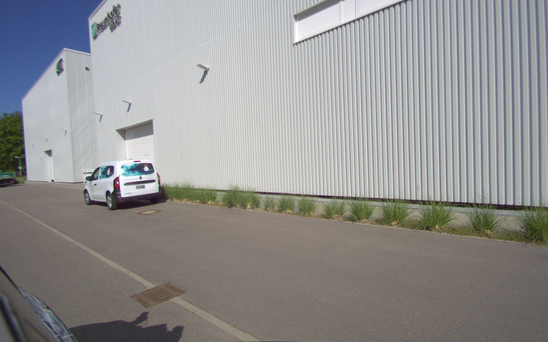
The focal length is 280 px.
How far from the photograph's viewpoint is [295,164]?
10606mm

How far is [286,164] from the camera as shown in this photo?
10.9m

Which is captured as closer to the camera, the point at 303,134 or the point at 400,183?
the point at 400,183

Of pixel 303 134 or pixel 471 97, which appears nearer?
pixel 471 97

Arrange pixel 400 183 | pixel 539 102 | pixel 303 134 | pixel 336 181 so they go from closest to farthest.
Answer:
pixel 539 102 → pixel 400 183 → pixel 336 181 → pixel 303 134

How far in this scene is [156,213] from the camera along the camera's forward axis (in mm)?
9489

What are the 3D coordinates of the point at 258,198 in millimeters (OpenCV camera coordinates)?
(-351, 857, 8884)

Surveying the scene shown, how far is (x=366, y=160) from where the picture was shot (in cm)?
872

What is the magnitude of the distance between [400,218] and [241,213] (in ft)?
14.4

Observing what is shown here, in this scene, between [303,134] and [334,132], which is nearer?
[334,132]

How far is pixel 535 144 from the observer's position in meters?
6.20

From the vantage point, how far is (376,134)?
8.52 meters

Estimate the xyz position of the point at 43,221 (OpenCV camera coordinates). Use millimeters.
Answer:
(-7305, 1618, 9192)

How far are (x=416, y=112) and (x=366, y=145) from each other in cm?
162

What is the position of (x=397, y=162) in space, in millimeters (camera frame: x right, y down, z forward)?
(3654, -212, 8133)

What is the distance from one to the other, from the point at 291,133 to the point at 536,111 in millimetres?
6705

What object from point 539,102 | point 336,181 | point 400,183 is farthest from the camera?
point 336,181

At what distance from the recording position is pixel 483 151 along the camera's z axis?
685 centimetres

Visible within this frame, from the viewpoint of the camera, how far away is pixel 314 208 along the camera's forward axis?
735 centimetres

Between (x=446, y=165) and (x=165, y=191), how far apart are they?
10450 mm

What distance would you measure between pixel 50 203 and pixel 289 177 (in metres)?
12.9

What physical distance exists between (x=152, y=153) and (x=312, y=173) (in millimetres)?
13603

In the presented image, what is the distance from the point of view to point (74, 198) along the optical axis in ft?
54.4
